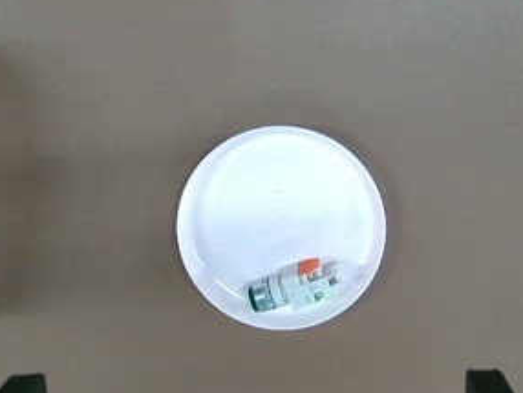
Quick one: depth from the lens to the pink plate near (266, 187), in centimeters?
63.3 centimeters or so.

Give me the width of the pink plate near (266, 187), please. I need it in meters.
Somewhere near 0.186 meters.

